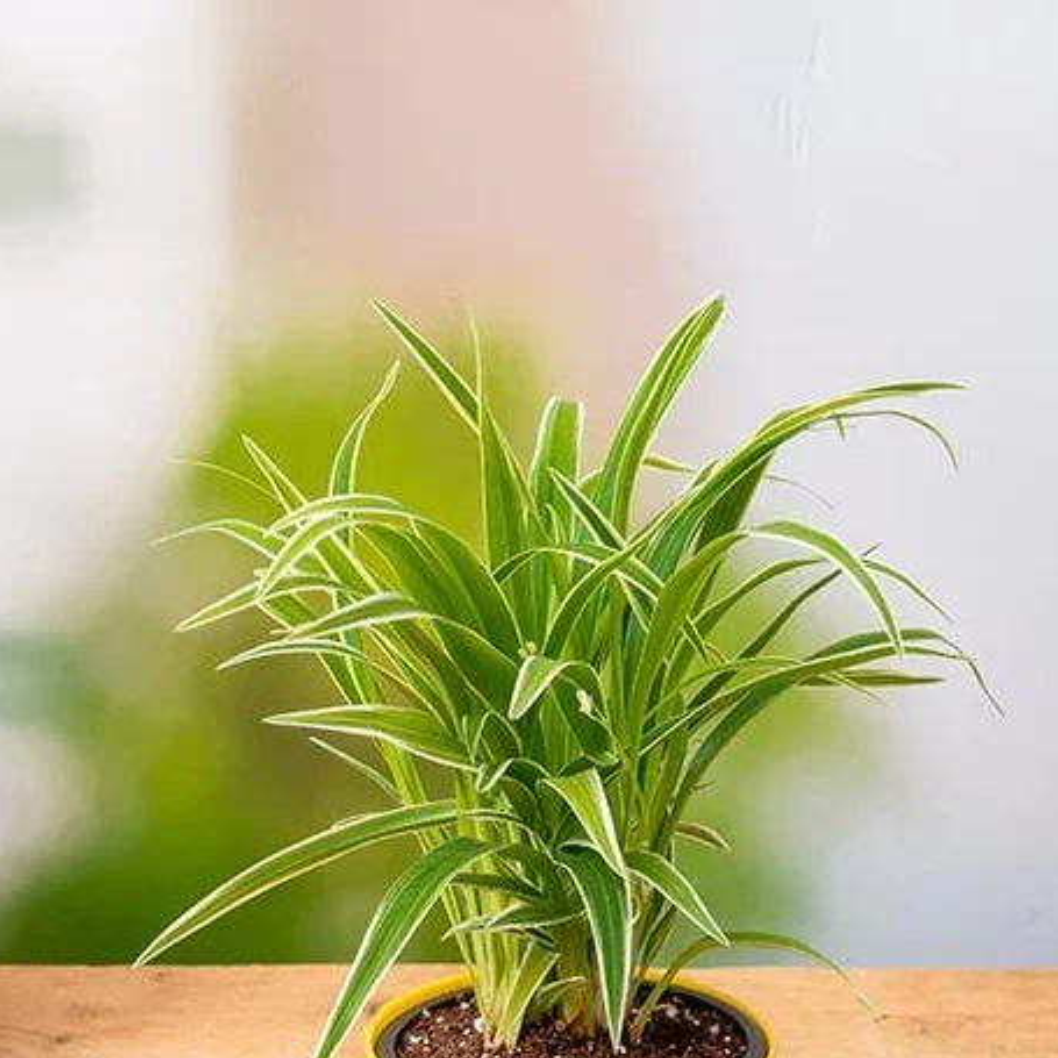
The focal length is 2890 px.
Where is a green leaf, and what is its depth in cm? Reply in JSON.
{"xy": [298, 866], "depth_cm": 82.7}
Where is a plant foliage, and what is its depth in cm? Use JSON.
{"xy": [552, 682], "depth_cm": 82.5}
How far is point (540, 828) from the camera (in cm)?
84.7
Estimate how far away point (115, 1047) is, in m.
1.134
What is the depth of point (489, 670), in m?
0.829
